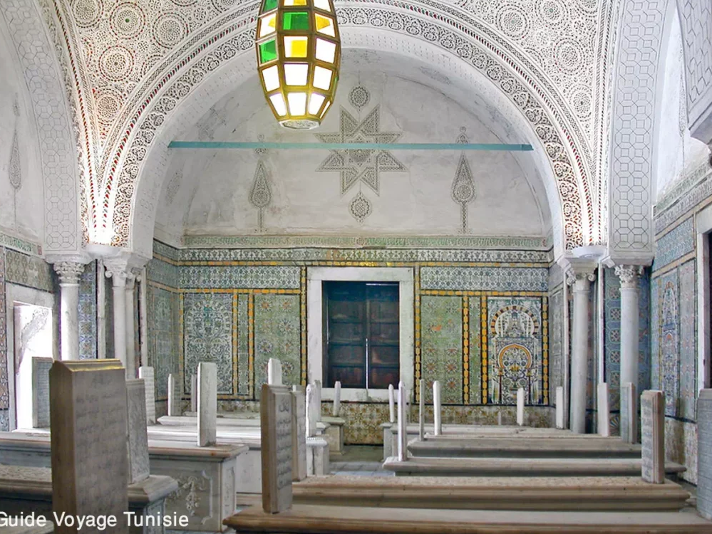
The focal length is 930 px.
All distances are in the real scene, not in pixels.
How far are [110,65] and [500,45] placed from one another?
379 cm

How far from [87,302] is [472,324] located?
4.53m

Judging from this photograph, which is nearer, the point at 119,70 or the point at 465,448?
the point at 465,448

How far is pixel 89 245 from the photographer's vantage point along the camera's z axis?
9214 millimetres

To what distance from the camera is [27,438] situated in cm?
646

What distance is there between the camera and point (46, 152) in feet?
29.7

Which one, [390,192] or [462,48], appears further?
[390,192]

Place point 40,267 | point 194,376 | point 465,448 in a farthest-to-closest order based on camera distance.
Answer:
point 194,376
point 40,267
point 465,448

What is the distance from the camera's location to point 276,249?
1160 centimetres

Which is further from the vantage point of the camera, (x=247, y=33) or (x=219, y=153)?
(x=219, y=153)

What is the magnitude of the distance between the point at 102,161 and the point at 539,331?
17.8ft

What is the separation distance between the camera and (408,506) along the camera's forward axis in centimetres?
464

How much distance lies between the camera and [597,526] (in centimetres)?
369

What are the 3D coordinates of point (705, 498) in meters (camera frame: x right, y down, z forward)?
(1.44, 0.95, 3.83)

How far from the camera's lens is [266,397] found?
157 inches

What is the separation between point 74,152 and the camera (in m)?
9.12

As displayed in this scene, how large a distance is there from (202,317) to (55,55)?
13.2 feet

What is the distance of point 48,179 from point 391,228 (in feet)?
13.9

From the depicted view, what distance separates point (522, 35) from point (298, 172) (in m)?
3.85

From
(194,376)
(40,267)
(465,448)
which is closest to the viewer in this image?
(465,448)

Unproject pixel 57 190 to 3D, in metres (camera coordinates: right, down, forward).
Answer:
(-2.93, -0.75, 9.12)

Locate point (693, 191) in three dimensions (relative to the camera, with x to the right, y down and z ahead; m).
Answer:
(2.54, -0.57, 7.01)

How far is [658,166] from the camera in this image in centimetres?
826
